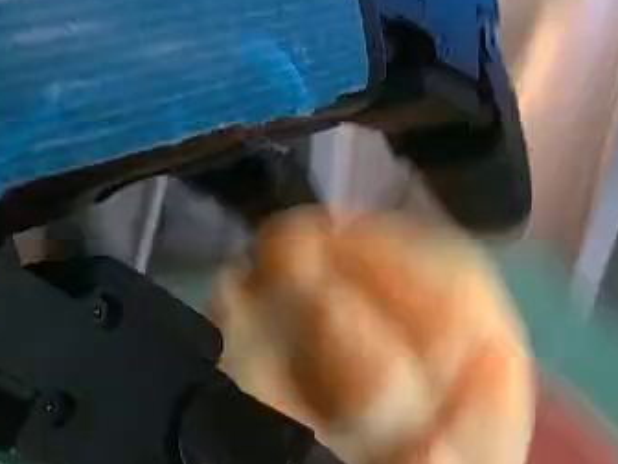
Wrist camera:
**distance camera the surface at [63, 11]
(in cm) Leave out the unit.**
5.8

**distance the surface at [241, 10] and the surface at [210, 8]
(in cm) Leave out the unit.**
0.3

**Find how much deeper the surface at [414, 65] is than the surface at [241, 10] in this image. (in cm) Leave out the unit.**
4.8

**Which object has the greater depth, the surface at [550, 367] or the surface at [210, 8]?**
surface at [550, 367]

